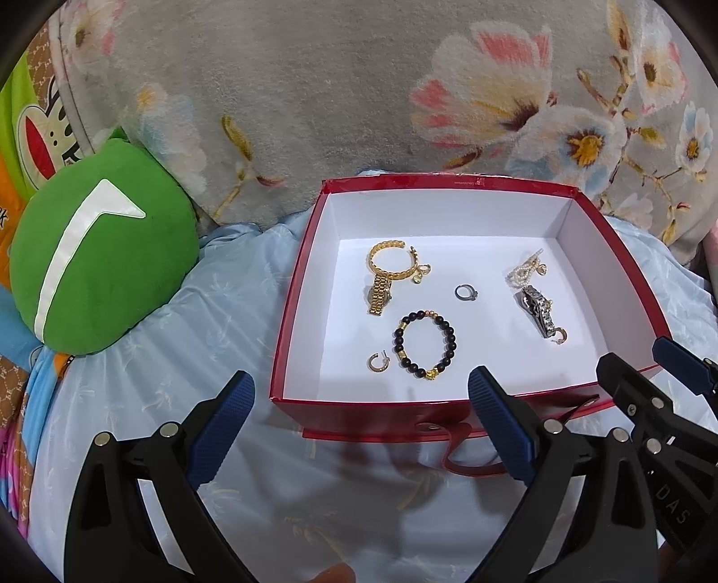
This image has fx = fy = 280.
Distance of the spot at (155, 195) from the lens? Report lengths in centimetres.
Estimated at 29.6 cm.

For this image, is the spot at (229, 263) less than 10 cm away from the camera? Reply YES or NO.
NO.

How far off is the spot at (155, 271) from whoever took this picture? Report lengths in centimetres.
Around 30.2 cm.

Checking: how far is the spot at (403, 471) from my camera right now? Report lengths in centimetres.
17.4 cm.

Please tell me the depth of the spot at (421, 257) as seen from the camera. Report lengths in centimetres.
Its depth is about 31.9 cm.

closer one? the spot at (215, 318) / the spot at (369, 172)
It looks like the spot at (215, 318) is nearer.

